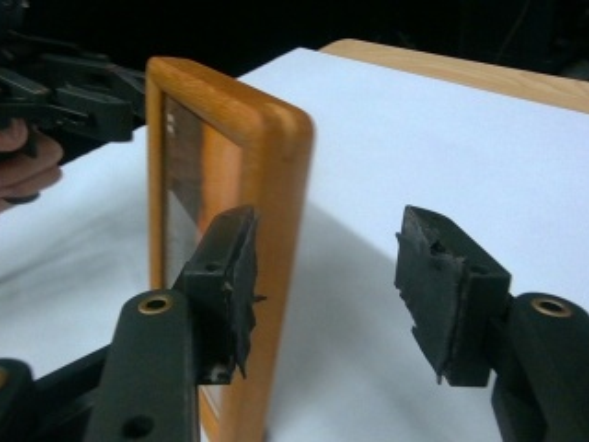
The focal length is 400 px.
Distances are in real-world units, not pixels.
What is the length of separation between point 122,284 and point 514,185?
0.314m

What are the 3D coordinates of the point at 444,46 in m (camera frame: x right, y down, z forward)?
(0.547, -0.634, 1.459)

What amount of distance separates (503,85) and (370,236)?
275 mm

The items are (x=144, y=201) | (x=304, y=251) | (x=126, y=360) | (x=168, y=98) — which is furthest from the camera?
(x=144, y=201)

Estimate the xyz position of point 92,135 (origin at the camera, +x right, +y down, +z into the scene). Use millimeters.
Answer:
(-113, -48, 221)

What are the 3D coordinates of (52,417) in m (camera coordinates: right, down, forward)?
(-0.038, 0.031, 0.062)

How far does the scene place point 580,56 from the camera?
1451 millimetres

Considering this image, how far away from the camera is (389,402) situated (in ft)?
0.675

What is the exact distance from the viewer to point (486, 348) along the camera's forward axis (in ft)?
0.244

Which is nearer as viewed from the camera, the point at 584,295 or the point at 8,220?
the point at 584,295

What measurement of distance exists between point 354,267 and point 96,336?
192 mm

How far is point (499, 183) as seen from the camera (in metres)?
0.304

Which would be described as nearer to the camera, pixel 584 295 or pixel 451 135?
pixel 584 295

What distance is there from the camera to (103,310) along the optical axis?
0.304m

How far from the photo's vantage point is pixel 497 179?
1.009ft

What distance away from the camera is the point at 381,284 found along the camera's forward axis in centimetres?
26.1

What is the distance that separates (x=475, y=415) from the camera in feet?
0.629

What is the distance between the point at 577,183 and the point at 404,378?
19.4 centimetres

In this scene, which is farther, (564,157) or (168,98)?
(564,157)

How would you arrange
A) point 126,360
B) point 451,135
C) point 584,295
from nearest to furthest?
point 126,360, point 584,295, point 451,135

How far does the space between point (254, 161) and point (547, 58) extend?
165.6cm

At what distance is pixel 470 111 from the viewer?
15.22 inches

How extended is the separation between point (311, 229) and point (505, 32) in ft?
4.454
